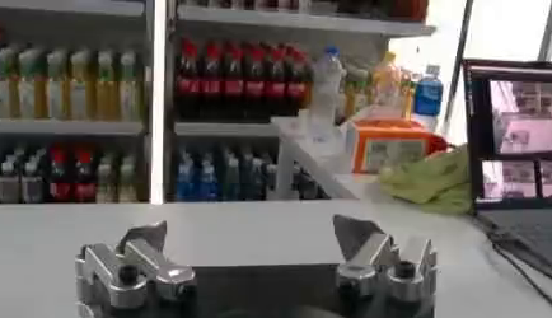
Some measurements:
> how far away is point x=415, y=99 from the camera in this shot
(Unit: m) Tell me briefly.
0.97 metres from the camera.
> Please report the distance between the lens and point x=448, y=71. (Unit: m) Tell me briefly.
Close to 2.07 metres.
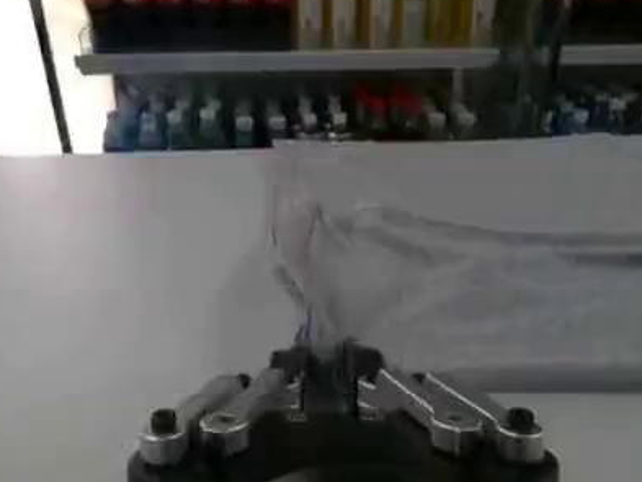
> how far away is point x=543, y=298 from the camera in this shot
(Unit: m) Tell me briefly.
0.27 metres from the camera.
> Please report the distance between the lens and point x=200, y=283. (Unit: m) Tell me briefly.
Close to 0.28 metres.
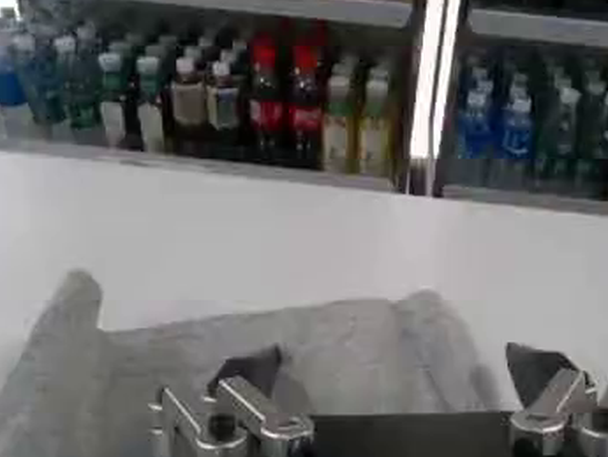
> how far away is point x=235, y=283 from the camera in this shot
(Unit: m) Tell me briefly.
0.26 metres from the camera.
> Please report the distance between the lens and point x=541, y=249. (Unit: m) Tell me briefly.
Close to 0.28 metres.
